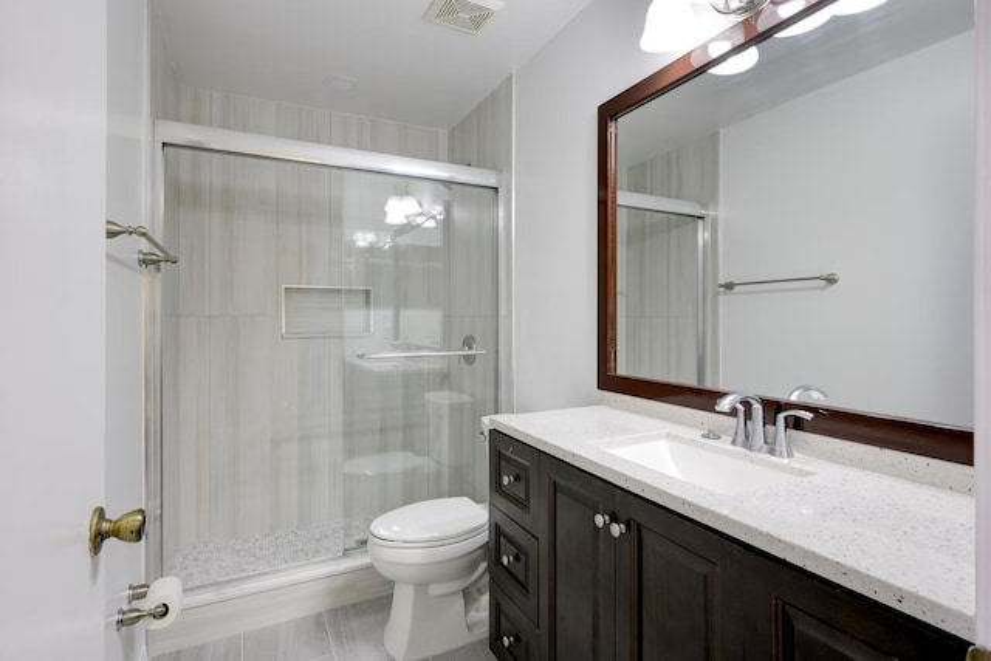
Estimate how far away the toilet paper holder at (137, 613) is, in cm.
90.4
